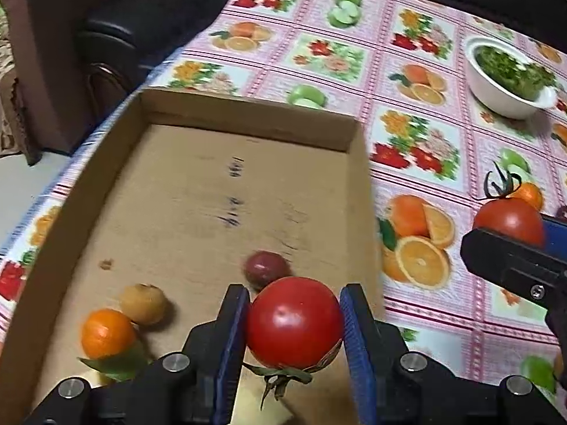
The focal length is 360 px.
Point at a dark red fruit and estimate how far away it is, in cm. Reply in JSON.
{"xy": [266, 267], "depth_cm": 21.0}
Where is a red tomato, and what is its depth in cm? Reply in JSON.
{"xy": [294, 321], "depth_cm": 10.2}
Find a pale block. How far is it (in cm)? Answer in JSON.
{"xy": [265, 422], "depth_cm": 15.0}
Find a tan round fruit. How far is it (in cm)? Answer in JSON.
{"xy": [145, 304], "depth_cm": 18.6}
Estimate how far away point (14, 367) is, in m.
0.143
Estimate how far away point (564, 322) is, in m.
0.075
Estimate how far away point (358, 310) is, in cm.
10.3
